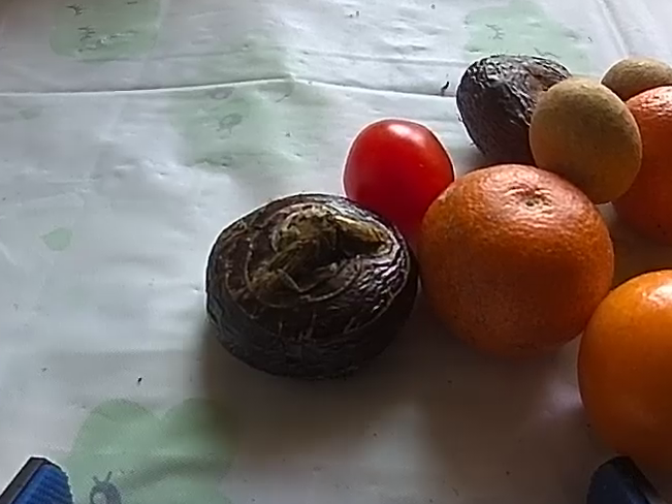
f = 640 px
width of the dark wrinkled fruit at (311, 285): 4.0 centimeters
